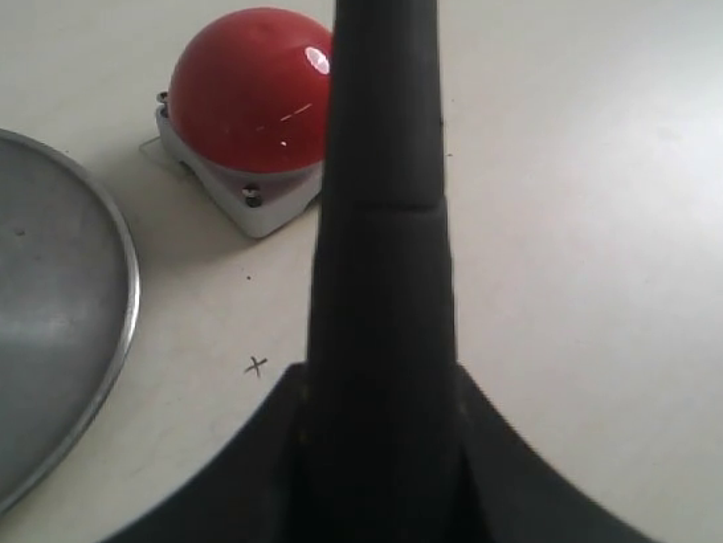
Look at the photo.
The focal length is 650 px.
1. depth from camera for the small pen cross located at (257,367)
Maybe 10.8 in.
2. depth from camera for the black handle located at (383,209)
Maybe 3.4 in.
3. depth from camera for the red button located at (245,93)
Maybe 10.7 in.
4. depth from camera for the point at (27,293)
Maybe 11.0 in.
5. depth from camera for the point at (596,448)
Maybe 10.6 in.
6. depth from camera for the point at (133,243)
Maybe 11.1 in.
